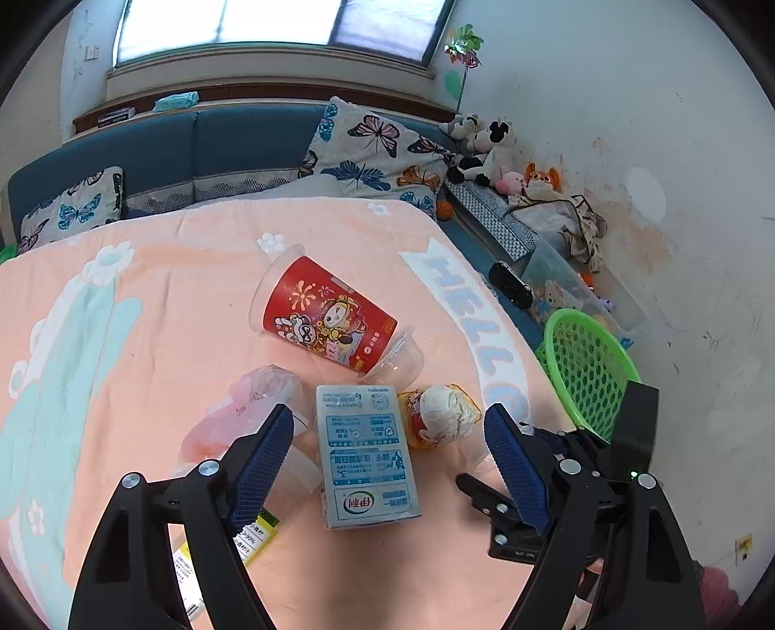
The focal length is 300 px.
Of the two, the red printed cup and the blue-and-white milk carton, the farther is the red printed cup.
Width-wise, the red printed cup comes in at 0.063 meters.
Measured along its longest side, the red printed cup is about 0.102 meters.
